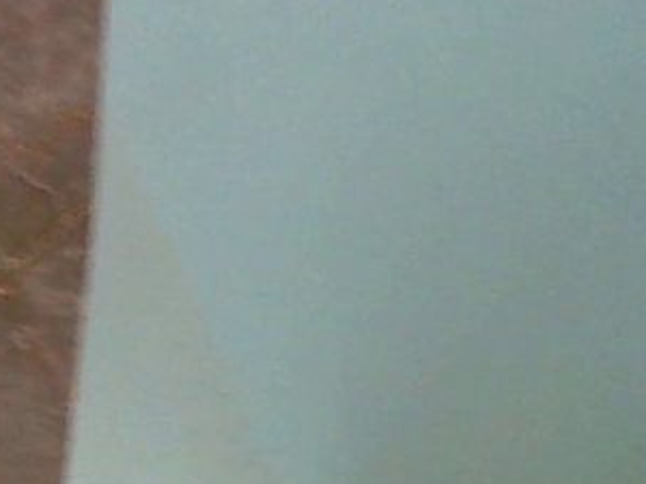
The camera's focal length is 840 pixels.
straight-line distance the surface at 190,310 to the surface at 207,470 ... 0.9 in
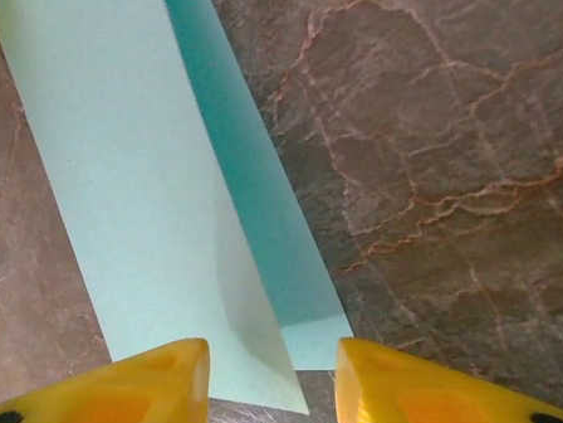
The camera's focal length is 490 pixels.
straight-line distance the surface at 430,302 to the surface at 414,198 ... 0.8 in
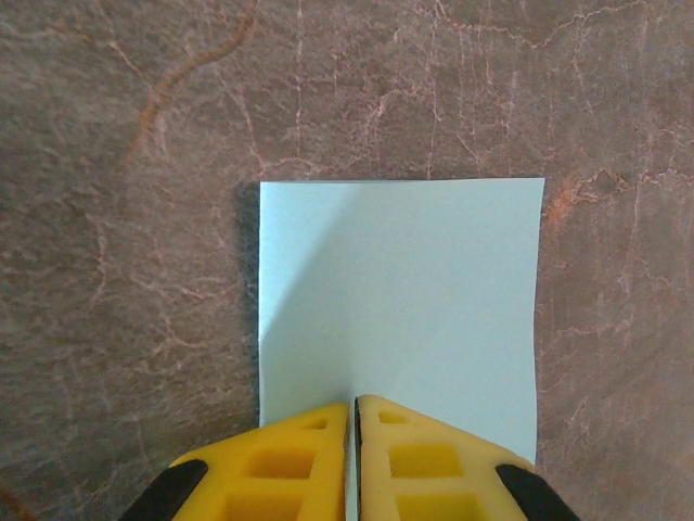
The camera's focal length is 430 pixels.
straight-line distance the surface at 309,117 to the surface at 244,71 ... 0.6 in
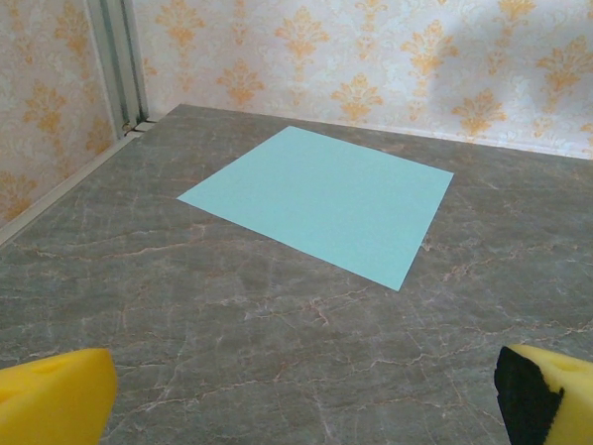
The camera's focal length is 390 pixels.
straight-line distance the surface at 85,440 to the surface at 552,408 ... 3.8 in
